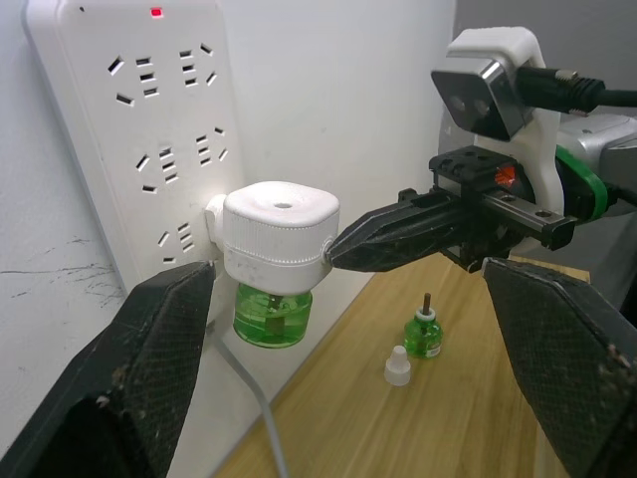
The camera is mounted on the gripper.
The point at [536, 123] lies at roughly 17.8 centimeters from the camera.
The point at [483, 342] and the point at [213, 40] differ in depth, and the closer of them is the point at [213, 40].
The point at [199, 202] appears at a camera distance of 20.6 centimeters.
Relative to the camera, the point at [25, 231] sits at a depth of 16.0 centimeters.
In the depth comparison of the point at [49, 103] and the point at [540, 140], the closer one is the point at [49, 103].
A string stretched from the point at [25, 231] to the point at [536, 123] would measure 22.8 centimeters.
